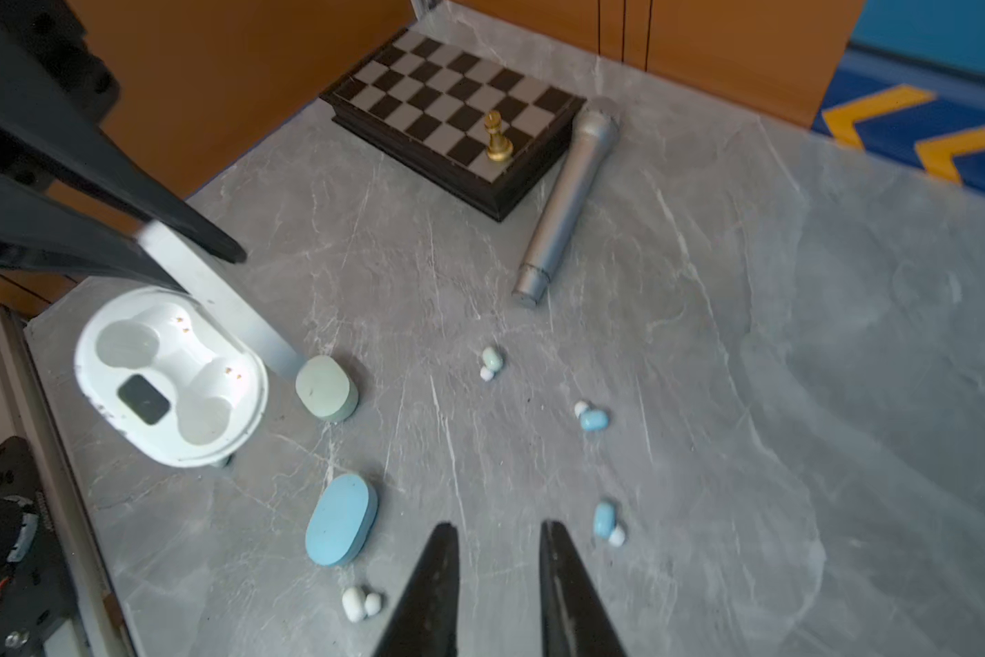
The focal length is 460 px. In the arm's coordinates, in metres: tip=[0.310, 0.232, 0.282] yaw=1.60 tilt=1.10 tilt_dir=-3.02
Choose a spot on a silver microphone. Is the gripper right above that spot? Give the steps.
Silver microphone: at (598, 118)
Going straight down, the gripper lands at: (565, 606)
Gap right in the picture: about 0.072 m
Gap up in the picture: about 0.388 m
Picture right, in the arm's axes = (cos(yaw), sin(yaw)) = (cos(1.60), sin(1.60)) = (-0.029, 1.000)
Picture up, in the arm's axes = (-sin(yaw), cos(yaw)) = (-1.000, -0.029)
Move = gap right * picture right + gap up * picture up = 0.072 * (-0.029, 1.000) + 0.388 * (-1.000, -0.029) = (-0.390, 0.061) m
Target = tip + move = (0.310, 0.232) + (-0.390, 0.061) = (-0.080, 0.293) m
Distance to move = sqrt((-0.390)^2 + 0.061^2) = 0.395 m
Lined up (within 0.02 m)? 0.395 >= 0.02, so no
